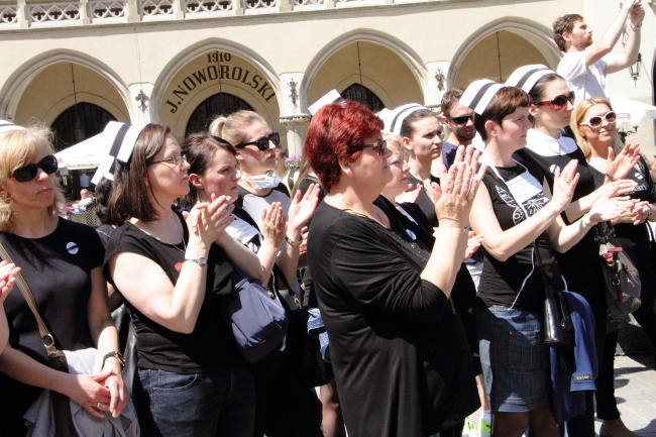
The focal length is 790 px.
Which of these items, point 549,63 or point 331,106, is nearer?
point 331,106

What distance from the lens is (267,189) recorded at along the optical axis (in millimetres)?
4359

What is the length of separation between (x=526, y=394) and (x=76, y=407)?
6.43 feet

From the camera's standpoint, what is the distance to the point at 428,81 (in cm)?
1902

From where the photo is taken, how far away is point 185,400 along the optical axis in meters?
3.02

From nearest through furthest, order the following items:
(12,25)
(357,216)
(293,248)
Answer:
1. (357,216)
2. (293,248)
3. (12,25)

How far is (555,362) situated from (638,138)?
16274 mm

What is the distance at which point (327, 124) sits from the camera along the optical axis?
294 centimetres

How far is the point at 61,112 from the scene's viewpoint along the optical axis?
72.3 feet

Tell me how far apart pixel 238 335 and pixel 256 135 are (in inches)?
59.4

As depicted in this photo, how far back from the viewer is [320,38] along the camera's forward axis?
19.2m

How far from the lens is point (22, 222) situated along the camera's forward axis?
305 cm

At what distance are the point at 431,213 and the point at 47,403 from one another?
236 centimetres

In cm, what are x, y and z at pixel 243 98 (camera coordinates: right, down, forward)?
(-236, -336, 2202)

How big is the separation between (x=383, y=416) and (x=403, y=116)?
273 cm

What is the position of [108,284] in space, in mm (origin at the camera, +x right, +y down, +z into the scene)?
(-995, 297, 3570)

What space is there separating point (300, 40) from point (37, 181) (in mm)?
16788

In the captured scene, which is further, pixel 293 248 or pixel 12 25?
pixel 12 25

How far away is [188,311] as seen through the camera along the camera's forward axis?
2928 millimetres

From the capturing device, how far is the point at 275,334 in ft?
10.3

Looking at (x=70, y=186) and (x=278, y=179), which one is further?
(x=70, y=186)

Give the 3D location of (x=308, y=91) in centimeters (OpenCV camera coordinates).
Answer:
(-49, -320, 1980)

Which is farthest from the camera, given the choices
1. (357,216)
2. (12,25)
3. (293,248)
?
(12,25)
